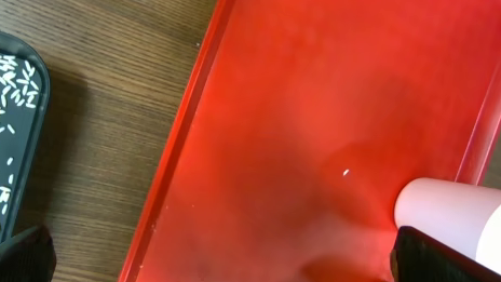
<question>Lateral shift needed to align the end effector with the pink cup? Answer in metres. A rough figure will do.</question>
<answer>0.18 right</answer>
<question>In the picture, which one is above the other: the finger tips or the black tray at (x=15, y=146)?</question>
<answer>the black tray at (x=15, y=146)</answer>
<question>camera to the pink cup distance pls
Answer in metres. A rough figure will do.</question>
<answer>0.23</answer>
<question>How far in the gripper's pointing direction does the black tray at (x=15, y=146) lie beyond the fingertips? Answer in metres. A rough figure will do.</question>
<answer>0.11</answer>
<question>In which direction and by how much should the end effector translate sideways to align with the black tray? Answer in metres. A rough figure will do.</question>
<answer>0.13 left</answer>
